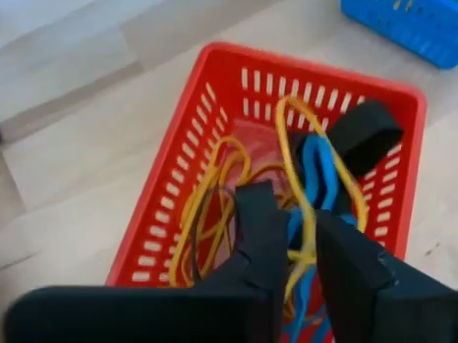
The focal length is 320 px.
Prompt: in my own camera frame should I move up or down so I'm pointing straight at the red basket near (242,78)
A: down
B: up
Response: B

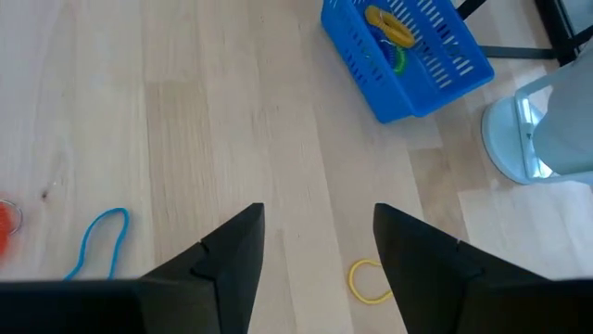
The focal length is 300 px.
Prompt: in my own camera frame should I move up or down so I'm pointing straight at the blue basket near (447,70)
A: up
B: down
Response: A

